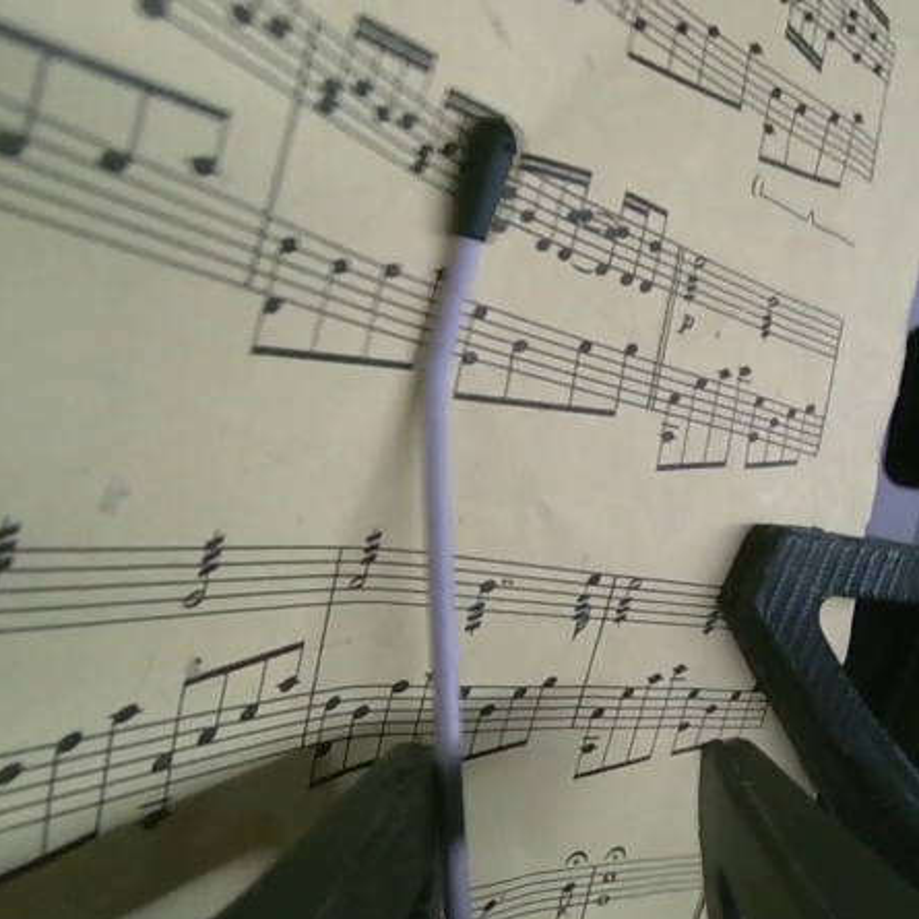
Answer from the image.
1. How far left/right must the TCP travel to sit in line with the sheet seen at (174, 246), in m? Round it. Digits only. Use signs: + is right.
-0.03
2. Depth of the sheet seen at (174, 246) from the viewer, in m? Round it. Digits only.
0.06
